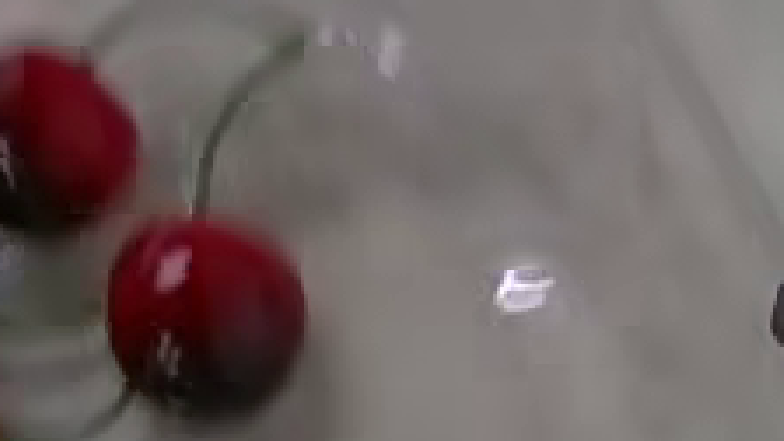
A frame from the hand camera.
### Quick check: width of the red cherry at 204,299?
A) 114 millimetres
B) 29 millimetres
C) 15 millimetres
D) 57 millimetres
B)

